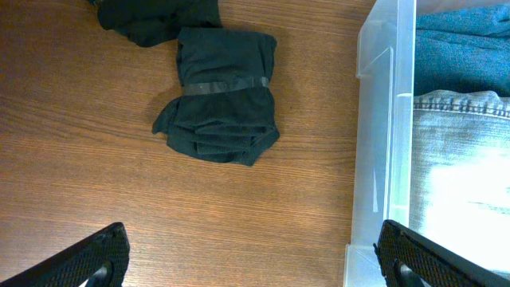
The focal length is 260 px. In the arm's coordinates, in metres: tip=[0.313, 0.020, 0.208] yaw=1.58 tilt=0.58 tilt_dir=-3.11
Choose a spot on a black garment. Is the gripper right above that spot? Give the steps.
Black garment: pixel (218, 126)
Where the gripper would land: (256, 194)
Error right in the image ≈ -0.041 m
Error up in the image ≈ 0.075 m
Image right, in the arm's axes = (cos(yaw), sin(yaw)) = (cos(1.58), sin(1.58)) = (-0.009, 1.000)
Image up, in the arm's axes = (-sin(yaw), cos(yaw)) = (-1.000, -0.009)
Move = error right * image right + error up * image up = -0.041 * (-0.009, 1.000) + 0.075 * (-1.000, -0.009) = (-0.075, -0.042) m
New position = tip + move = (0.313, 0.020) + (-0.075, -0.042) = (0.238, -0.022) m
Distance to move = sqrt((-0.075)^2 + (-0.042)^2) = 0.086 m
Lined up (within 0.02 m)? 0.086 >= 0.02, so no
